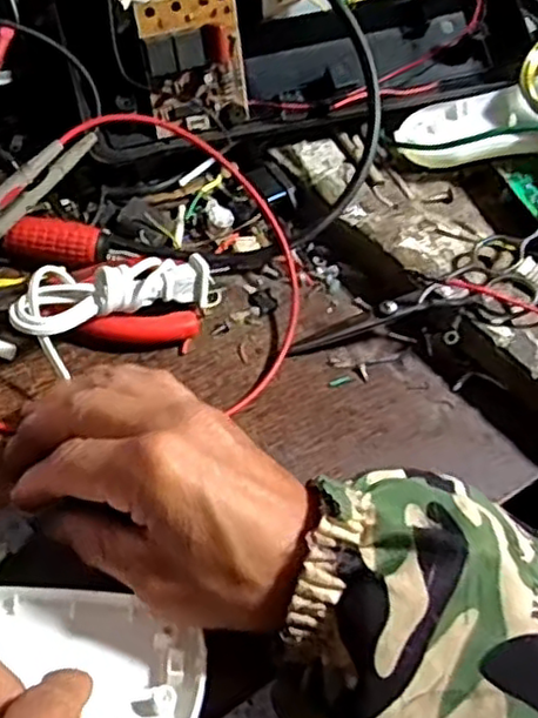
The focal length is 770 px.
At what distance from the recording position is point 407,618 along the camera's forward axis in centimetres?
26.8

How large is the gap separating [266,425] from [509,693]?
0.16 metres

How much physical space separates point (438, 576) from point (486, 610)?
0.02m

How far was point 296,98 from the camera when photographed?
48.1 centimetres

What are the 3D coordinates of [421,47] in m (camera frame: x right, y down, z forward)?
(0.095, -0.200, 0.504)

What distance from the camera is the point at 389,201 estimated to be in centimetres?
45.5

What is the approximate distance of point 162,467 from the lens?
27.4 cm

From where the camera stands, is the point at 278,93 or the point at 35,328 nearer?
the point at 35,328

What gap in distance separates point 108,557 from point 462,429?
0.20m

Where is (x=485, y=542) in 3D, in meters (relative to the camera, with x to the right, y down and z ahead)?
(0.077, 0.066, 0.291)

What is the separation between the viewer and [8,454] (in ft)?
1.11

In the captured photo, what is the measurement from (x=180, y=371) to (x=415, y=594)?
0.17 meters

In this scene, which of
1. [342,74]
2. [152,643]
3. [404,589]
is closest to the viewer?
[404,589]

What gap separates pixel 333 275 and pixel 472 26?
180 millimetres

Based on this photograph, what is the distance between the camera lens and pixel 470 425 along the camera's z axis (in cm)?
40.9

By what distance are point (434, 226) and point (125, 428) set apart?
9.07 inches

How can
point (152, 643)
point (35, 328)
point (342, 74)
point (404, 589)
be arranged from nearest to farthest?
1. point (404, 589)
2. point (152, 643)
3. point (35, 328)
4. point (342, 74)

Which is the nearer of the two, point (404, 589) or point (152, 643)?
point (404, 589)

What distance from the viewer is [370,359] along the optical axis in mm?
423

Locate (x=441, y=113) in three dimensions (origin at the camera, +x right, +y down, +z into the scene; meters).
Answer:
(0.102, -0.150, 0.481)

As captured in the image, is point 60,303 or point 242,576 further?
point 60,303

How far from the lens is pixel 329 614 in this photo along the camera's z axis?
0.28m

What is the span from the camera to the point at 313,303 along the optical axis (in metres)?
0.44
